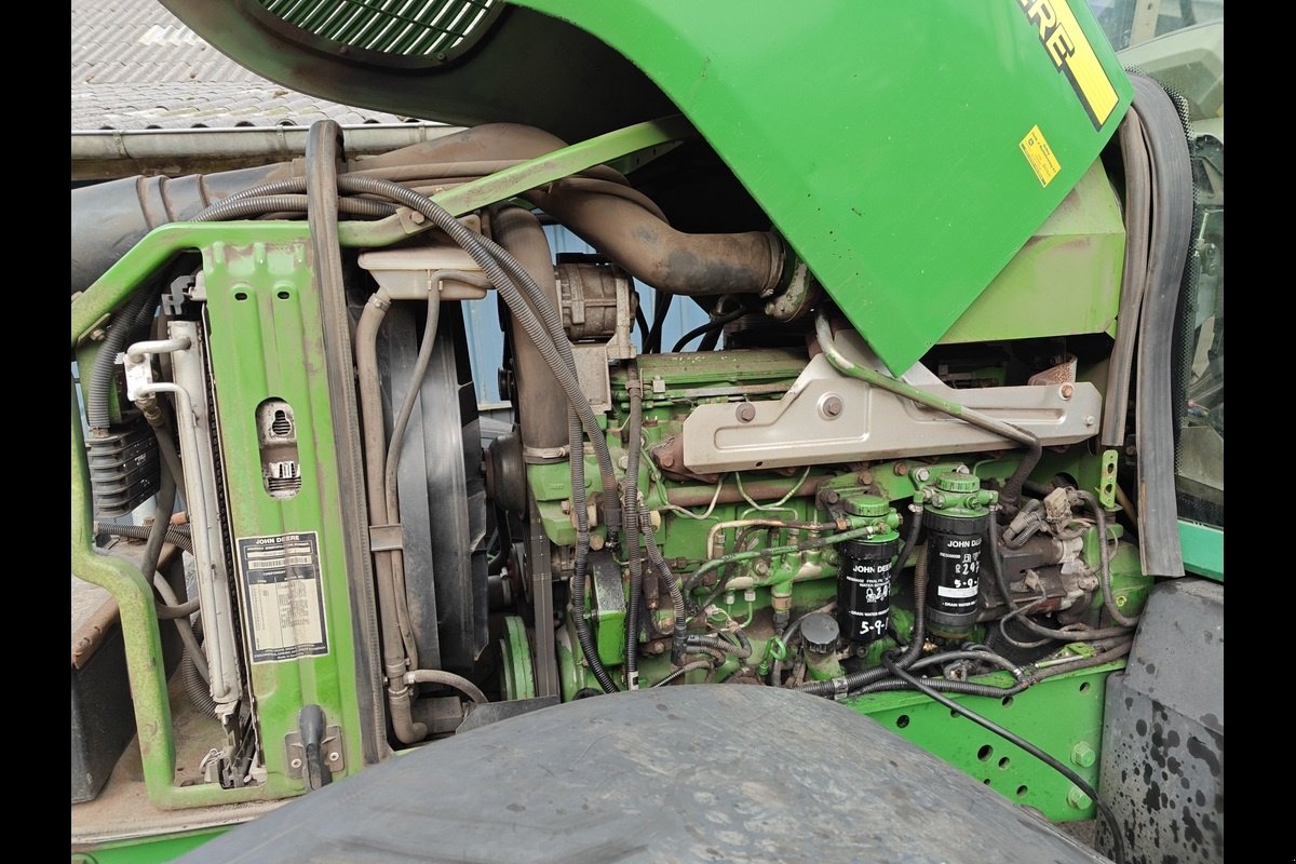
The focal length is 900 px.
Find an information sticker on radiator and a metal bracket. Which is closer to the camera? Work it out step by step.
Information sticker on radiator: pixel (283, 596), depth: about 117.8 cm
Metal bracket: pixel (877, 417), depth: about 137.7 cm
Comparison: 117.8 < 137.7
Closer: information sticker on radiator
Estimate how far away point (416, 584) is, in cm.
121.2
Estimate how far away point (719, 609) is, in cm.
146.4
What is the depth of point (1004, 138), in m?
1.269
